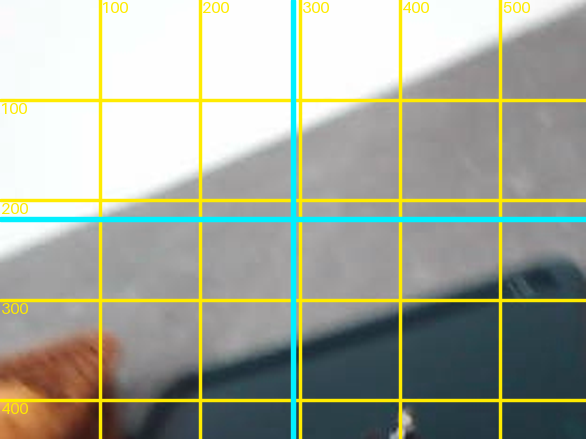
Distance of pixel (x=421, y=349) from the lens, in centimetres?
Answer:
41.2
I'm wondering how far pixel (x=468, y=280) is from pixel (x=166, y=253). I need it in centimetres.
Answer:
34.2
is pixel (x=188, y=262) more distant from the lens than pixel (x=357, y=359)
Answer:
yes
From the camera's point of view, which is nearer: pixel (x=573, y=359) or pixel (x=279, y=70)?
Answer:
pixel (x=573, y=359)
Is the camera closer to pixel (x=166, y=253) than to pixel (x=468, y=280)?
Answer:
no
